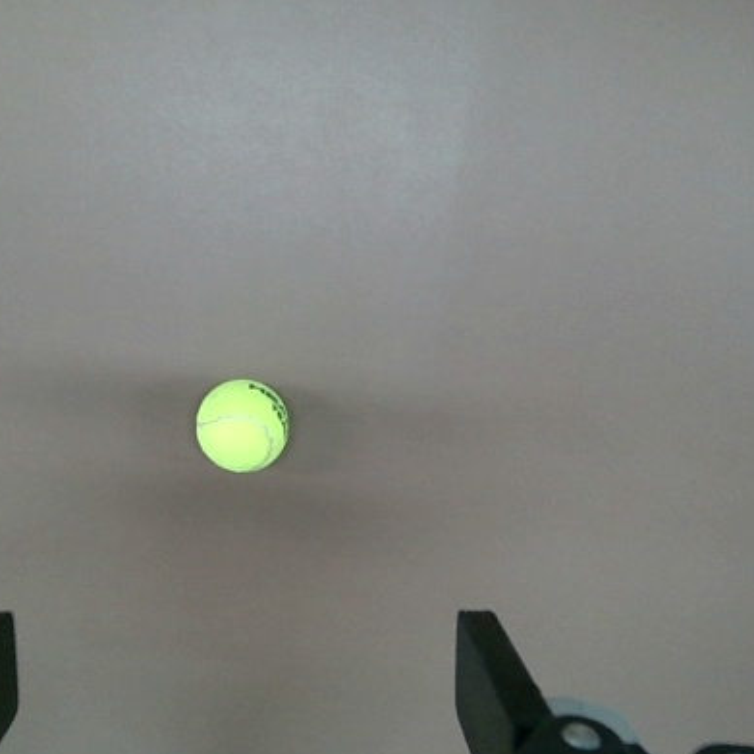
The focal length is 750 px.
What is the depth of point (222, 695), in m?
0.61
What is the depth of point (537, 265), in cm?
54.4
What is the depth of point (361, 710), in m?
0.61
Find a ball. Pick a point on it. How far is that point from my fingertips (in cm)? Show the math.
Where the fingertips would meet: at (238, 626), depth ≈ 16.4 cm
Ball: at (243, 413), depth ≈ 49.5 cm
Forward = object depth − fingertip depth = 49.5 − 16.4 = 33.1 cm
Right of the fingertips ≈ -1.7 cm
Down from the fingertips ≈ -1.6 cm
Distance = √(forward² + right² + down²) = √(33.1² + (-1.7)² + (-1.6)²) = 33.2 cm
